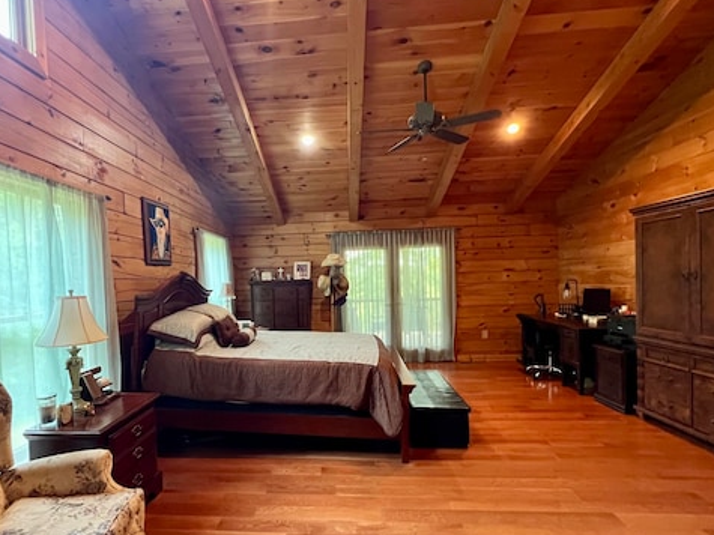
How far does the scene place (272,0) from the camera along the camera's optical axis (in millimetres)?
2962

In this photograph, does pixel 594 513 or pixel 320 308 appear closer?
pixel 594 513

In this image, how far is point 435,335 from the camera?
615cm

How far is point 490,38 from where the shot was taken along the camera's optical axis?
11.0 ft

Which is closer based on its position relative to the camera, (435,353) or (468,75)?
(468,75)

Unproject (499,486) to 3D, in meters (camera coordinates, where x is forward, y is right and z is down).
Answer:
(2.49, 0.88, 1.38)

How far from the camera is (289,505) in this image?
217 cm

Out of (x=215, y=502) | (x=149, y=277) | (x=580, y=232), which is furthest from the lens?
(x=580, y=232)

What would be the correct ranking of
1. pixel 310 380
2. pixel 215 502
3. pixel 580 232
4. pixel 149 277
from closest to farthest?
pixel 215 502 → pixel 310 380 → pixel 149 277 → pixel 580 232

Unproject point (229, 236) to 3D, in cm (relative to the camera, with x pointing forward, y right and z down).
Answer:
(592, -204, -47)

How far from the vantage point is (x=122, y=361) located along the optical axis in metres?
2.77

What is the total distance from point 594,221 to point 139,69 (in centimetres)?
551

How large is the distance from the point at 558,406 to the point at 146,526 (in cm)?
377

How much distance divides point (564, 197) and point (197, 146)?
513 cm

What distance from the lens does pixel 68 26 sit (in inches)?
98.6

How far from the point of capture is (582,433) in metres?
3.36

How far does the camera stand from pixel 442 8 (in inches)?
126

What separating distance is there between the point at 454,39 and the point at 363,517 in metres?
3.61

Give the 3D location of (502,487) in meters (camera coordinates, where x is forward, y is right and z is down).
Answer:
(2.47, 0.89, 1.38)

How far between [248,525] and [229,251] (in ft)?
14.4

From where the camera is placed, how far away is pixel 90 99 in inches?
106

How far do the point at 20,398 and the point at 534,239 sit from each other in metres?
6.35

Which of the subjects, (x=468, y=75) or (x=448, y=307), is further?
(x=448, y=307)
